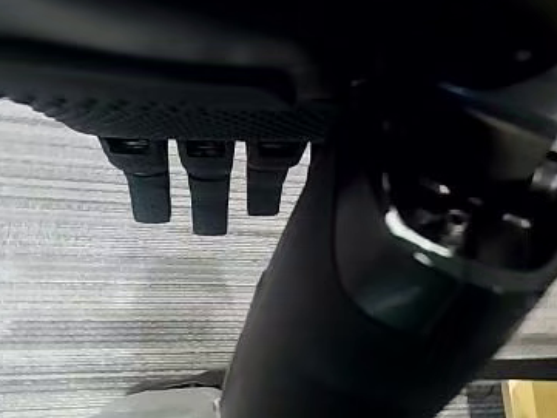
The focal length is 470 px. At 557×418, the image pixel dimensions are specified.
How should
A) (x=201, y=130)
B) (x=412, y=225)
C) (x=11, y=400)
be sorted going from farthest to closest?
(x=11, y=400) > (x=201, y=130) > (x=412, y=225)

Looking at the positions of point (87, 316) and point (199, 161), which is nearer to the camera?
point (199, 161)

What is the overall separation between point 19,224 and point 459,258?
0.58 meters

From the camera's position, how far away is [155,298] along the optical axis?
1.823 ft

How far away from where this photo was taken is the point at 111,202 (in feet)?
1.86

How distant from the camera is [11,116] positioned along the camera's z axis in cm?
55.9

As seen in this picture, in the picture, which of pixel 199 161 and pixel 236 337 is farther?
pixel 236 337

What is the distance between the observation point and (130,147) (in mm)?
115

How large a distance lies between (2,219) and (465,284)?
59.3cm

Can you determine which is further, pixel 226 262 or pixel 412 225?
pixel 226 262

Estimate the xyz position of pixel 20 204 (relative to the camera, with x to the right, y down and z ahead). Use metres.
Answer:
(-0.308, -0.005, 0.542)

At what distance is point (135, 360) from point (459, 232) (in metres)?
0.55

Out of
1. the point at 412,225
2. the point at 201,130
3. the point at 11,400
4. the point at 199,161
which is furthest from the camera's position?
the point at 11,400

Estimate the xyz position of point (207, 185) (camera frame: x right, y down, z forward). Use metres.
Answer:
(-0.026, -0.008, 0.169)

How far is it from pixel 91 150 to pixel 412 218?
1.902 ft

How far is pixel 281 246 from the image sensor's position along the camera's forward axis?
0.07 m

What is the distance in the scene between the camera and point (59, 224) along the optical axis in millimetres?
547

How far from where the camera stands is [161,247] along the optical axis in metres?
0.57

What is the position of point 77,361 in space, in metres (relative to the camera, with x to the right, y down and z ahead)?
(-0.233, 0.178, 0.522)

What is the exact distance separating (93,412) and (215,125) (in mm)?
543

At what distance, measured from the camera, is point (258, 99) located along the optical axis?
0.217 feet

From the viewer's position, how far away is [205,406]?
1.001 ft

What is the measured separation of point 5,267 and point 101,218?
0.397 feet
